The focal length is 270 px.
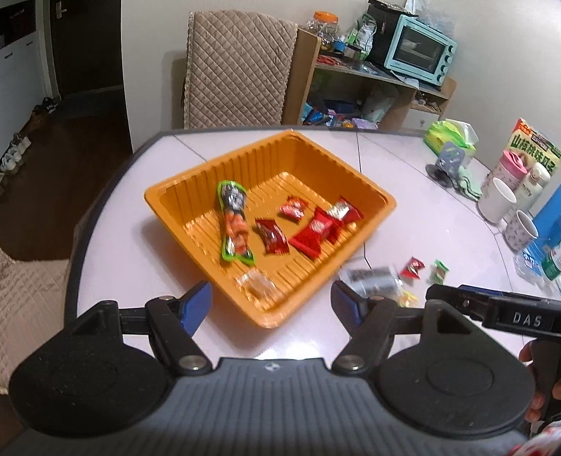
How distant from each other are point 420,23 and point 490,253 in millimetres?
1090

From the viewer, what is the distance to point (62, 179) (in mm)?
1262

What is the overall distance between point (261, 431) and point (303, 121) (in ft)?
3.91

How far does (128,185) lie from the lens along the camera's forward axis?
0.38 metres

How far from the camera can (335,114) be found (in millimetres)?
1198

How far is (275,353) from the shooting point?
0.881 feet

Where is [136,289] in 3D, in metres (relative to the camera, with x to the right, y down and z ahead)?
(-0.168, 0.074, 0.278)

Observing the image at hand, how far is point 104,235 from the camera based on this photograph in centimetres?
31.2

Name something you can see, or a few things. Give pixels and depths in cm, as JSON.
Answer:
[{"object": "long green packet", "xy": [233, 221], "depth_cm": 32.9}, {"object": "orange tray", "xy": [336, 164], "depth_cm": 40.4}, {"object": "quilted chair", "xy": [239, 67], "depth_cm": 93.0}]

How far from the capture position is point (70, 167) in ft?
4.38

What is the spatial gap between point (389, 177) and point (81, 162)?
70.61 inches

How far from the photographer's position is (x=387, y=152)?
604 mm

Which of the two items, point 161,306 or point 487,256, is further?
point 487,256

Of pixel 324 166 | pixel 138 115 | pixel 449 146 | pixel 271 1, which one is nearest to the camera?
pixel 324 166

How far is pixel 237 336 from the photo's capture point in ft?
0.89

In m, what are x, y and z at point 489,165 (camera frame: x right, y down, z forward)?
(1.090, -0.312, 1.057)

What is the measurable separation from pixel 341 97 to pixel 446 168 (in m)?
1.05
